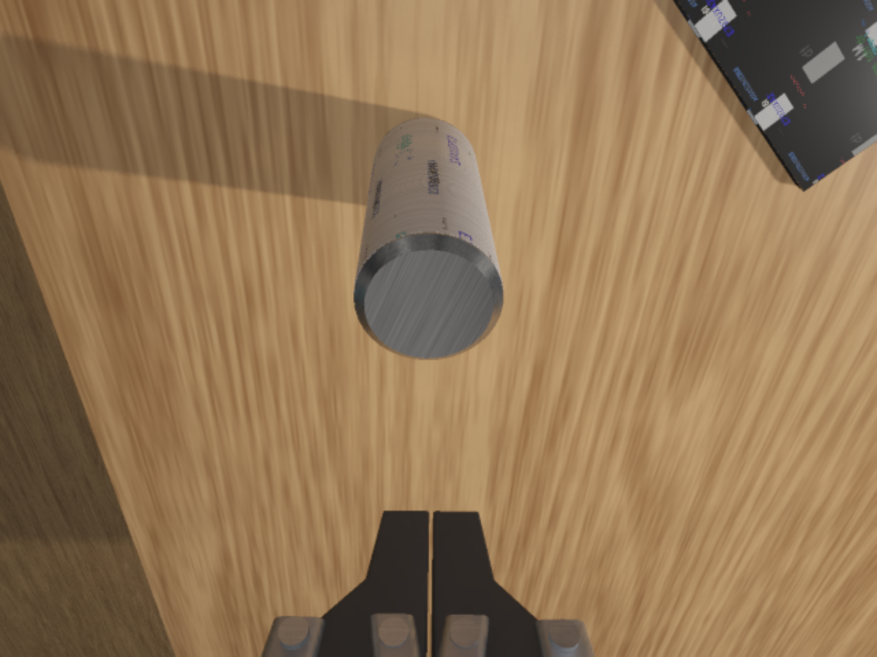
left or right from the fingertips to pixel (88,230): left
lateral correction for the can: left: 0.3 centimeters
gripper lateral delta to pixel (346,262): left: 5.2 centimeters
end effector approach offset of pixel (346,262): 23.9 centimeters
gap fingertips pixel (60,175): 30.7 centimeters
